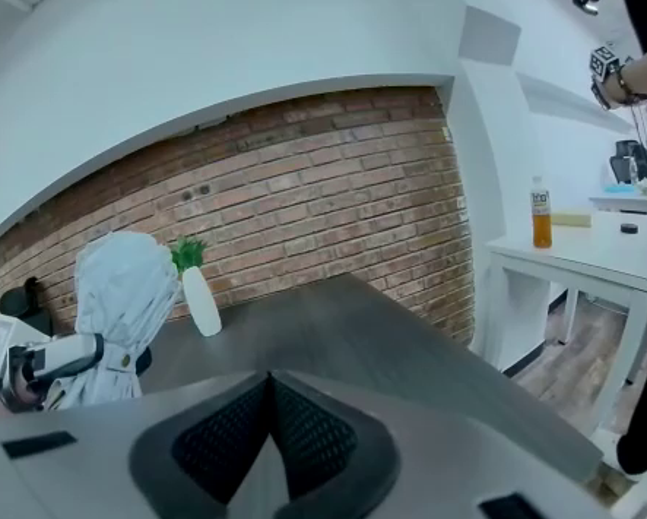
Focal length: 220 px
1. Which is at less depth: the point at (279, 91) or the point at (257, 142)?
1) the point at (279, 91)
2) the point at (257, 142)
1
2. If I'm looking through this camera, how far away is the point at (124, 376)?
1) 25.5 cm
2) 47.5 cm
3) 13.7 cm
3
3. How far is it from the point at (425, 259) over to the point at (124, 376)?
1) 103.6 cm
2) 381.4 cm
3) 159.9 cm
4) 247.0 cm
1
